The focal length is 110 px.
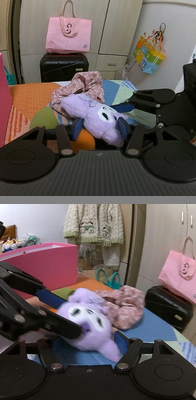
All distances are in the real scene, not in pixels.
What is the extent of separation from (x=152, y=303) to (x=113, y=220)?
2.620 feet

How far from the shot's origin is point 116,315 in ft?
0.574

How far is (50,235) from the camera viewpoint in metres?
1.185

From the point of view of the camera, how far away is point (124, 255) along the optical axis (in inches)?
42.99

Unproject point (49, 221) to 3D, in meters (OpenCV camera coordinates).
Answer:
(-0.584, -1.036, 1.069)

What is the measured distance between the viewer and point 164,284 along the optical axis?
2.111 feet

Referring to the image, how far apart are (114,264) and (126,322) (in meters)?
1.084

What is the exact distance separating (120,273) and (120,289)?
1.082 meters

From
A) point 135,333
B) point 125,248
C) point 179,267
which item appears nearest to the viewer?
point 135,333

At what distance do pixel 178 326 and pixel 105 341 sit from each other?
641 millimetres

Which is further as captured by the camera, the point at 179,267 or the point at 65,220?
the point at 65,220

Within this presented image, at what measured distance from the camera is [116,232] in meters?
0.882

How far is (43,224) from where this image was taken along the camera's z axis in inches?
41.42

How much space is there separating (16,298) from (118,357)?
0.131 metres

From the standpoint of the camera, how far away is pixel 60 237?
126.6cm

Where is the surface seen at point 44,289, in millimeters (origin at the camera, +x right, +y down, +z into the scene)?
(-74, -18, 144)

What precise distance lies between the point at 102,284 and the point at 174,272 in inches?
21.83

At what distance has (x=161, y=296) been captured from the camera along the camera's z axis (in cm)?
62.2

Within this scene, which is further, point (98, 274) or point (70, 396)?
point (98, 274)

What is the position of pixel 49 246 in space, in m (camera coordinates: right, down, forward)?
(-0.186, -0.221, 0.377)

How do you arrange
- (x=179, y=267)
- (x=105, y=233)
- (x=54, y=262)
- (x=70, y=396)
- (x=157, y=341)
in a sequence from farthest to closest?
(x=105, y=233) > (x=179, y=267) > (x=54, y=262) > (x=157, y=341) > (x=70, y=396)

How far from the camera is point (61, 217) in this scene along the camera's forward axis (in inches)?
43.69

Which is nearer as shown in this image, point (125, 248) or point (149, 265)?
point (149, 265)
